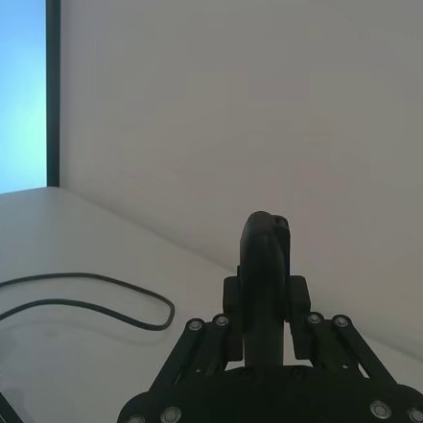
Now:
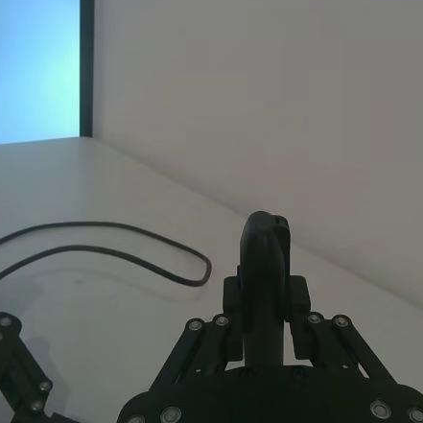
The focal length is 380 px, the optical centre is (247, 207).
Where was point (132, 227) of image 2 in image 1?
[101, 277]
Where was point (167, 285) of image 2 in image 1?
[134, 331]
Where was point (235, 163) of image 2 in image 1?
[196, 212]
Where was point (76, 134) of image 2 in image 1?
[43, 184]
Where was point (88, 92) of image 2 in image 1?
[56, 146]
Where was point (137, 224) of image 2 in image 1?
[105, 274]
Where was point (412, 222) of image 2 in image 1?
[352, 261]
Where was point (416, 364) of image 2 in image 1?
hidden
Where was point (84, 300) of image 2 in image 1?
[57, 350]
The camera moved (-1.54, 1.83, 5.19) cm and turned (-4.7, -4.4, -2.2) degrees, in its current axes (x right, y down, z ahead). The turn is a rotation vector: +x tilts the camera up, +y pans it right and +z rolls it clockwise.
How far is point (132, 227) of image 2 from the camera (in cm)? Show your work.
Same point in image 1: (101, 277)
Lens distortion: small
Corrected for the turn = (101, 277) rotated by (4.7, 4.4, 2.2) degrees = (133, 239)
Shift in y = 239 - 227 = 12 px
Pixels from centre = 239 - 207 = 32 px
Depth = (focal length × move down - pixels from centre × move ahead) / shift = (380 × 1.83 - 32 × 5.19) / 12 = (695.4 - 166.08) / 12 = 529.32 / 12 = 44.1 cm
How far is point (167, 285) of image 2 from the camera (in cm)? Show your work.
Same point in image 1: (134, 331)
Lens distortion: small
Corrected for the turn = (134, 331) rotated by (4.7, 4.4, 2.2) degrees = (163, 292)
Shift in y = 292 - 285 = 7 px, too small to triangulate
Estimated depth ≈ 36.2 cm
